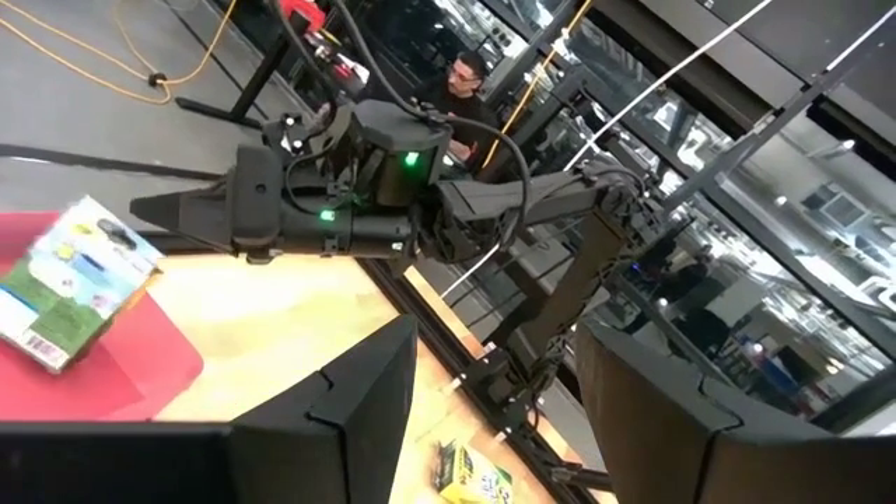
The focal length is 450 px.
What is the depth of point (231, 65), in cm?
383.6
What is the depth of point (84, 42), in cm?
253.4
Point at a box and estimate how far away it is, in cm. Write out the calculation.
Position in the image: (86, 268)
Edge pixels: (31, 247), (110, 323)
Apparent span = sqrt((110 - 31)^2 + (323 - 247)^2) = 110 px
Real span ≈ 8.6 cm
Depth = focal length * real span / apparent span = 450 * 8.6 / 110 = 35.2 cm
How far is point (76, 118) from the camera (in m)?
2.05
